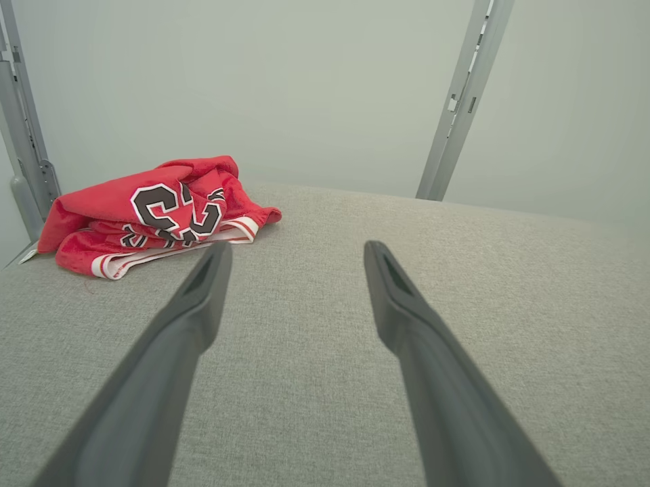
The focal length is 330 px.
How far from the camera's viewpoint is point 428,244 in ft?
1.370

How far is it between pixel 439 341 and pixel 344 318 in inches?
8.93

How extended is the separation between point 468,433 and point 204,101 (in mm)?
824

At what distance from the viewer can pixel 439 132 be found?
80.6 cm

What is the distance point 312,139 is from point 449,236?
467 millimetres

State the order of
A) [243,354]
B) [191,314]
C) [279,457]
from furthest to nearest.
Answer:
[243,354]
[279,457]
[191,314]

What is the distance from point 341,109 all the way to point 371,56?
124 millimetres

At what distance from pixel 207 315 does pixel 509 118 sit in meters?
0.904

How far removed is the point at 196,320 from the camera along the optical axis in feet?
0.246

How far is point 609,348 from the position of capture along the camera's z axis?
1.048 ft

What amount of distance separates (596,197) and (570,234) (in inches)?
20.86

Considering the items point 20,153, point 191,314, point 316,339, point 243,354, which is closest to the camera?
point 191,314

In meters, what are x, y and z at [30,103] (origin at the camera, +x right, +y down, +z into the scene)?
(-0.697, -0.334, 0.680)

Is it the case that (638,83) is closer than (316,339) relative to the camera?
No

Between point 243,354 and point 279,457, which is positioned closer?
point 279,457

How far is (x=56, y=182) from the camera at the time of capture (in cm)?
80.6

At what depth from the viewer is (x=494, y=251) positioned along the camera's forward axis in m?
0.428

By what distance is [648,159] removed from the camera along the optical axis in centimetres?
85.9

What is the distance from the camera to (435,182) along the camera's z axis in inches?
34.63

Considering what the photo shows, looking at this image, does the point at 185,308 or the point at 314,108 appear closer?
the point at 185,308

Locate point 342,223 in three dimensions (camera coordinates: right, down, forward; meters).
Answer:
(0.021, -0.026, 0.432)

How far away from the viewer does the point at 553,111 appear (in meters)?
0.792

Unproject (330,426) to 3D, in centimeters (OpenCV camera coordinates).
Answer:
(0.3, 12.3, 22.5)
